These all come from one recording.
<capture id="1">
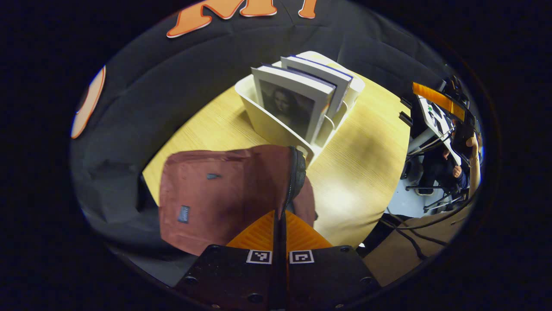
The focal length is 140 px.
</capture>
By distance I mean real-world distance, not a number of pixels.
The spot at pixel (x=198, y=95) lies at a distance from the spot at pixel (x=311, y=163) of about 0.466 m.
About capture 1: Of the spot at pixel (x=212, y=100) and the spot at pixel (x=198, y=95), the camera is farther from the spot at pixel (x=212, y=100).
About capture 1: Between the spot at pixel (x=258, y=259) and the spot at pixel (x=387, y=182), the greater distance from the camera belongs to the spot at pixel (x=387, y=182).
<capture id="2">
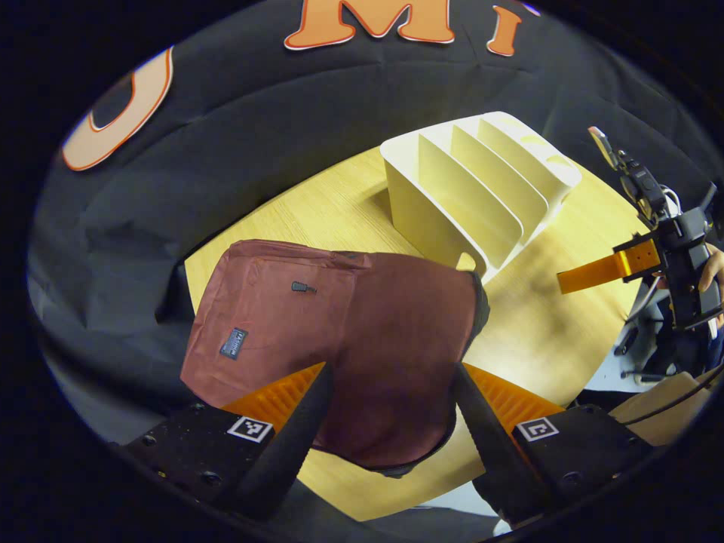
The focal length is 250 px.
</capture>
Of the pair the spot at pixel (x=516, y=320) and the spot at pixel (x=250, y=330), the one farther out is the spot at pixel (x=516, y=320).
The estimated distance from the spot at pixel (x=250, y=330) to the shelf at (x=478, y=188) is 0.384 m.
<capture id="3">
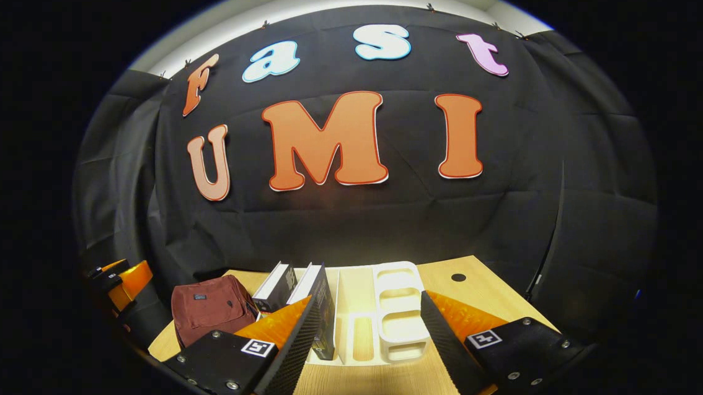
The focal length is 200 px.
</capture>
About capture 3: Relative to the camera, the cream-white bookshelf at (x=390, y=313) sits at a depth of 0.304 m.
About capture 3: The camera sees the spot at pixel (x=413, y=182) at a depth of 0.559 m.
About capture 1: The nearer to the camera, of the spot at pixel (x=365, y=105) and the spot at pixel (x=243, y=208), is the spot at pixel (x=243, y=208).
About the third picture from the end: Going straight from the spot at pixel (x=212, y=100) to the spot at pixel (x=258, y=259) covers 0.617 m.
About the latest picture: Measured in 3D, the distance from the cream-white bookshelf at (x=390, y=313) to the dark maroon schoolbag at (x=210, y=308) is 0.501 m.
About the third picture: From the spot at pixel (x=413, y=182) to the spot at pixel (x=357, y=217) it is 0.209 m.
